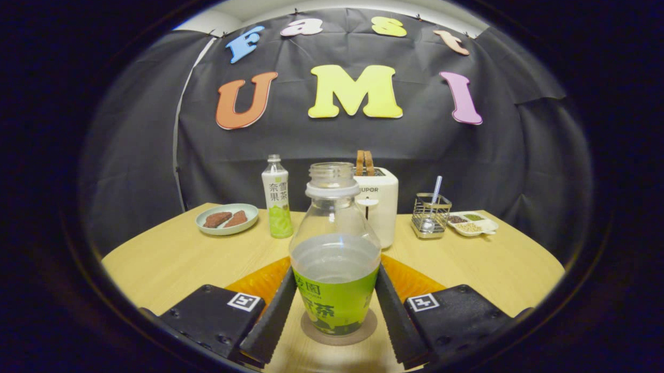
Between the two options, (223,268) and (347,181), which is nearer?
(347,181)

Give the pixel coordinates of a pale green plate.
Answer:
(226, 220)

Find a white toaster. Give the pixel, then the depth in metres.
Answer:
(382,206), 0.315 metres

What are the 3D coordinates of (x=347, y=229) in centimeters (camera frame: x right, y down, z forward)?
(1.0, 3.1, 10.5)

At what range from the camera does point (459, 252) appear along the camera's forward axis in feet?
0.921

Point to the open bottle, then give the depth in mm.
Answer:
[334,260], 95 mm

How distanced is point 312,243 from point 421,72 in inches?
31.28

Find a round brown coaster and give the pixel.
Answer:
(366,329)

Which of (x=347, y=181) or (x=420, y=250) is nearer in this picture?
(x=347, y=181)

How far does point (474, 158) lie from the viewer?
507 millimetres

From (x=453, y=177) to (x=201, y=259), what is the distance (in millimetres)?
828

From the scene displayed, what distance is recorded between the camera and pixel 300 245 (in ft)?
0.349

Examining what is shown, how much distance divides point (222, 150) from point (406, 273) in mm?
771

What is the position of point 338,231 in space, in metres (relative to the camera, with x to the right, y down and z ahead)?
(0.004, 0.032, 0.104)

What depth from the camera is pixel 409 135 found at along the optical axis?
535mm

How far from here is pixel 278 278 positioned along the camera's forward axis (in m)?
0.098

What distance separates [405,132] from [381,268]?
0.556m

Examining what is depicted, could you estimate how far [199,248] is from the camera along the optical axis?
29.7 cm

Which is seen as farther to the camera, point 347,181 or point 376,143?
point 376,143

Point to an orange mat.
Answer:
[258,281]

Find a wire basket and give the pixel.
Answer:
[430,214]

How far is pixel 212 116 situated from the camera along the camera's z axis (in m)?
0.589

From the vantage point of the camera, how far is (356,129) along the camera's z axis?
55.6cm
